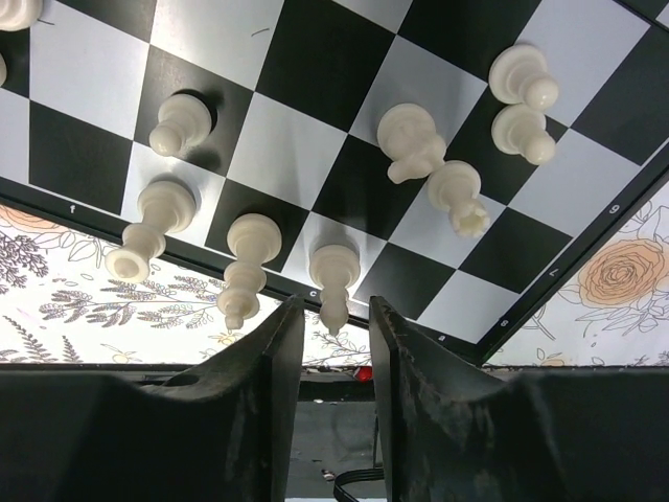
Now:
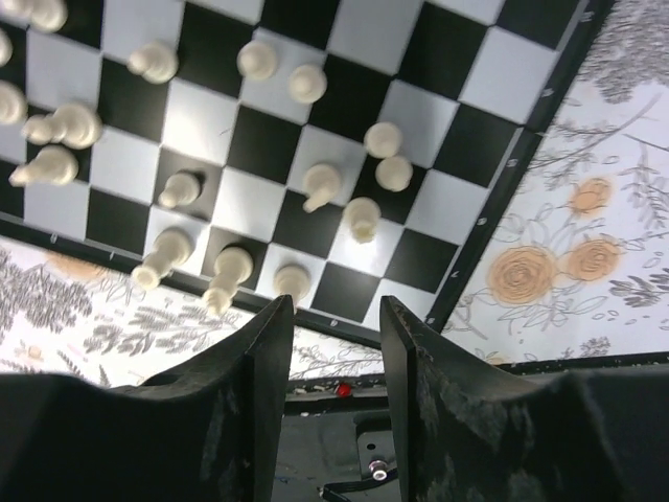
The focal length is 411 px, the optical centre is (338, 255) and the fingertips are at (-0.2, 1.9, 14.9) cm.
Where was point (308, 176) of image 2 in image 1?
[387, 121]
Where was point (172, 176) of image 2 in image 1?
[170, 99]
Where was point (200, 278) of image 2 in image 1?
[204, 249]
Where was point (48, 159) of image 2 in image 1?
out of view
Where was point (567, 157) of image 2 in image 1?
out of view
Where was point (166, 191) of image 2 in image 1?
[160, 129]
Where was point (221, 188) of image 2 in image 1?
[245, 125]
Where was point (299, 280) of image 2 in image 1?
[345, 264]
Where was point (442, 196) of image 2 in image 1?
[574, 169]
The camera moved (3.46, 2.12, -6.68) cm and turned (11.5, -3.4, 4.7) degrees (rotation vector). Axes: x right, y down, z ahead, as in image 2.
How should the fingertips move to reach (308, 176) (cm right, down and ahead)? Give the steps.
Same point in image 1: (387, 121)
Lens distortion: small
With the camera's turn undone = (387, 121) rotated by (-11.5, 3.4, -4.7) degrees = (402, 203)
Shift in x = 402 - 308 = 94 px
Pixels from centre = 402 - 338 = 64 px
Depth = (focal length * move right - pixels from centre * move ahead) / shift = (411 * 3.46 - 64 * (-6.68)) / 94 = (1422.06 - (-427.52)) / 94 = 1849.58 / 94 = 19.7 cm
Right of the camera = (x - centre x) * depth / focal length = (308 - 338) * 19.7 / 411 = -1.4 cm
Down from the camera = (y - centre y) * depth / focal length = (176 - 255) * 19.7 / 411 = -3.8 cm
Offset = (right, down, depth) - fingertips = (-1.4, -3.8, 19.7) - (-0.2, 1.9, 14.9) = (-1.2, -5.7, 4.8) cm
Would the fingertips close on that exact spot? no
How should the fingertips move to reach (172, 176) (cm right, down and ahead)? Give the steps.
Same point in image 1: (170, 99)
Lens distortion: small
With the camera's turn undone = (170, 99) rotated by (-11.5, 3.4, -4.7) degrees = (197, 202)
Shift in y = 202 - 176 = 26 px
Pixels from centre = 202 - 255 = -53 px
Depth = (focal length * move down - pixels from centre * move ahead) / shift = (411 * 2.12 - (-53) * (-6.68)) / 26 = (871.32 - 354.04) / 26 = 517.28 / 26 = 19.9 cm
Right of the camera = (x - centre x) * depth / focal length = (172 - 338) * 19.9 / 411 = -8.0 cm
Down from the camera = (y - centre y) * depth / focal length = (176 - 255) * 19.9 / 411 = -3.8 cm
Offset = (right, down, depth) - fingertips = (-8.0, -3.8, 19.9) - (-0.2, 1.9, 14.9) = (-7.8, -5.7, 5.0) cm
Would the fingertips close on that exact spot? no
